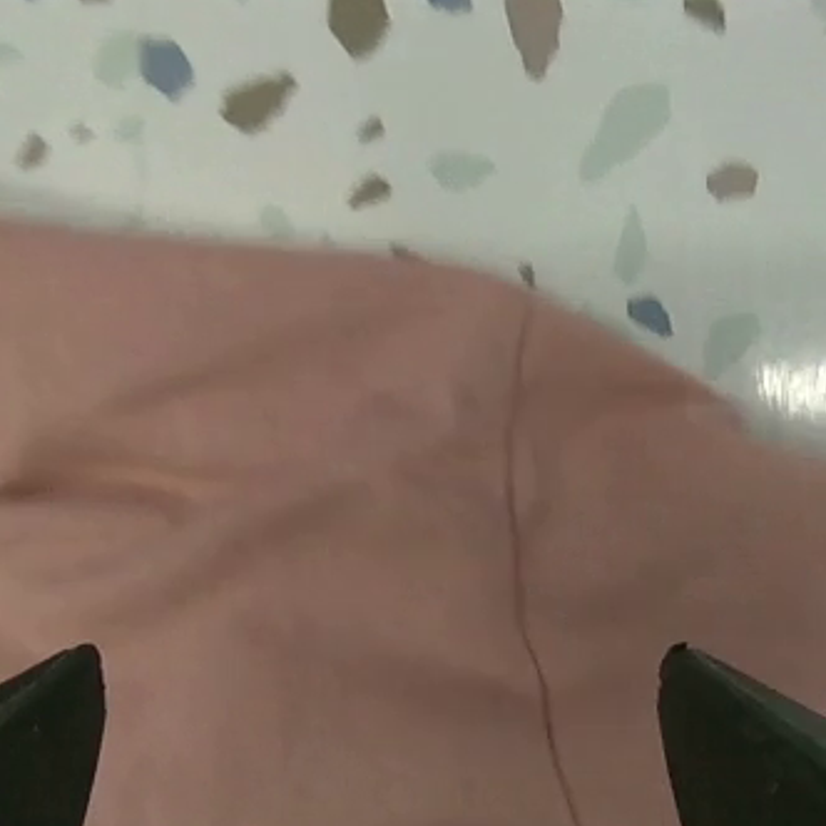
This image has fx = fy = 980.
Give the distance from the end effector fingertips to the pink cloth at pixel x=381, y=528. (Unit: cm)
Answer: I estimate 8.4 cm.
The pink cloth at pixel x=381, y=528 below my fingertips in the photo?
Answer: No.
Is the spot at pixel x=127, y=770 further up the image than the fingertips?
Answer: No.
